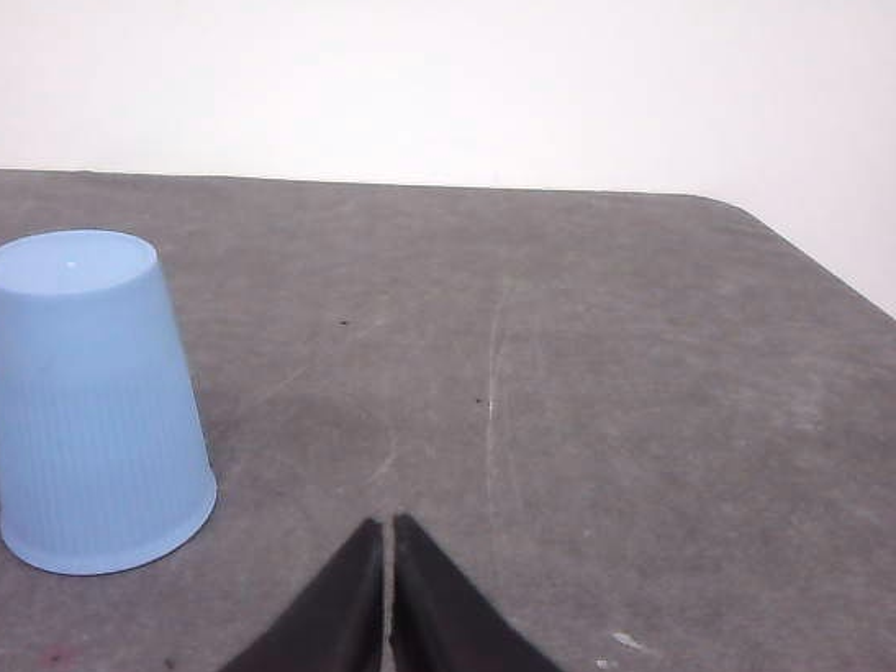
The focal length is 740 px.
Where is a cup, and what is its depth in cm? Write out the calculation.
Location: (100, 456)
Edge pixels: (82, 230), (114, 571)
Apparent size = sqrt((114 - 82)^2 + (571 - 230)^2) = 342 px
True size ≈ 12.6 cm
Depth = focal length * true size / apparent size = 740 * 12.6 / 342 = 27.3 cm
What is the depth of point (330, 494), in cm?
32.1
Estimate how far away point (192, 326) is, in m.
0.44
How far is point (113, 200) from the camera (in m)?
0.62
